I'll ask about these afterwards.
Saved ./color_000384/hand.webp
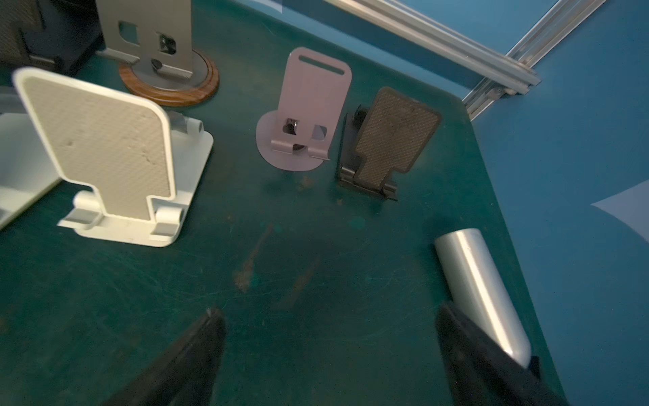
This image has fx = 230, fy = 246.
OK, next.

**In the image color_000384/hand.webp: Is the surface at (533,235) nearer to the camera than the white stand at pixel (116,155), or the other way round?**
white stand at pixel (116,155)

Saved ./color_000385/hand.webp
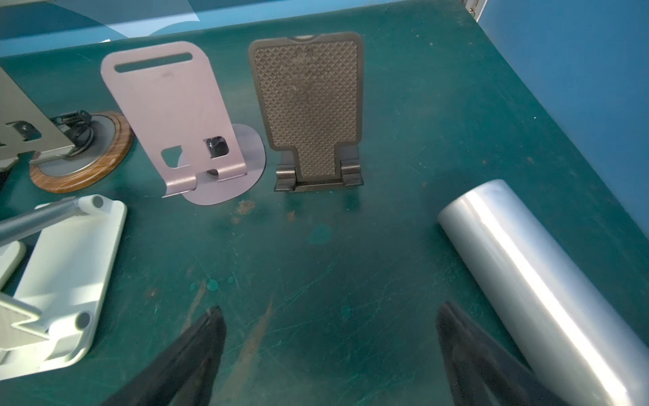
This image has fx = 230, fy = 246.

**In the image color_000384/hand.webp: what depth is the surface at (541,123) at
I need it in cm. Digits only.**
37.1

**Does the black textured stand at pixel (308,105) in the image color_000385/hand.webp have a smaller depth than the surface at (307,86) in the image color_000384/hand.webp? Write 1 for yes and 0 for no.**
1

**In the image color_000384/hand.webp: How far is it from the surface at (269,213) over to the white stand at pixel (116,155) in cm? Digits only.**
11.7

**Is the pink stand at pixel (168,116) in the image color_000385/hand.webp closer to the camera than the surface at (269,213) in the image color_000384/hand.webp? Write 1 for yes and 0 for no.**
1

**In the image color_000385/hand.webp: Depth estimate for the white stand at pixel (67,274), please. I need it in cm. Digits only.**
16.9

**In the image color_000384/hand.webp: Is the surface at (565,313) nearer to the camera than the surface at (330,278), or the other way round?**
surface at (330,278)

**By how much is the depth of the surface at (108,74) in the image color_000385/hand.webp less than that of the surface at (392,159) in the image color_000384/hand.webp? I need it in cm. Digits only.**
10.9

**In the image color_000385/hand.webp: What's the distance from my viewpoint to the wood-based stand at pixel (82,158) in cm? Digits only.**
21.6

